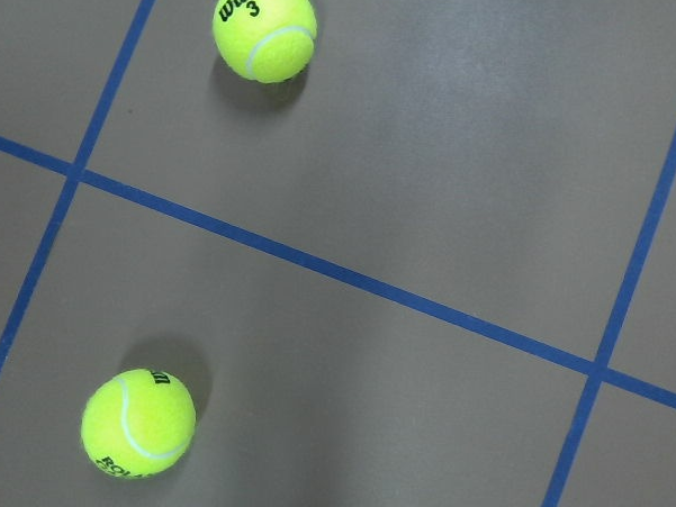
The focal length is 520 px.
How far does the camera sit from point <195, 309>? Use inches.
14.9in from the camera.
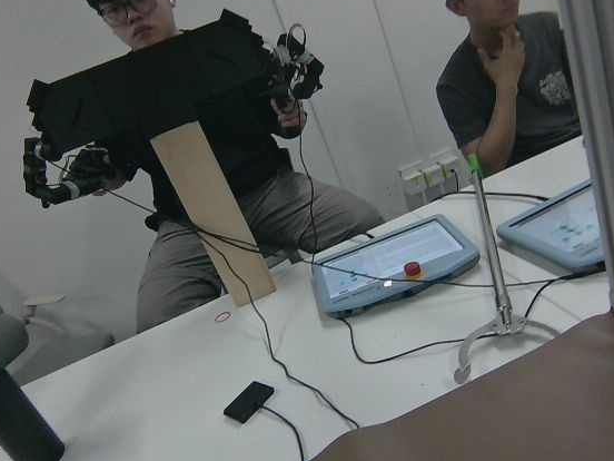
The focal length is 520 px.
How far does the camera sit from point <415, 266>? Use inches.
34.8in from the camera.
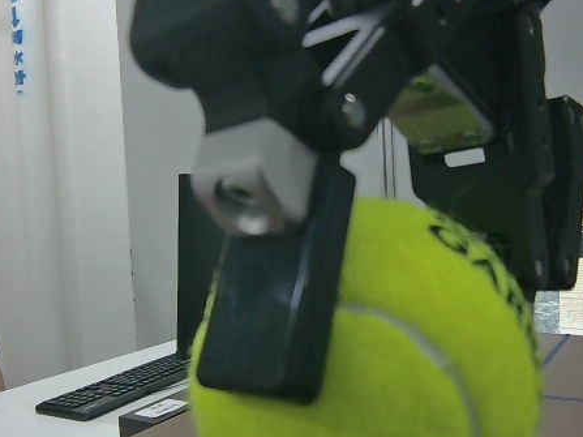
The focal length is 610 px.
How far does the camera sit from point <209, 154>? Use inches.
3.8in from the camera.
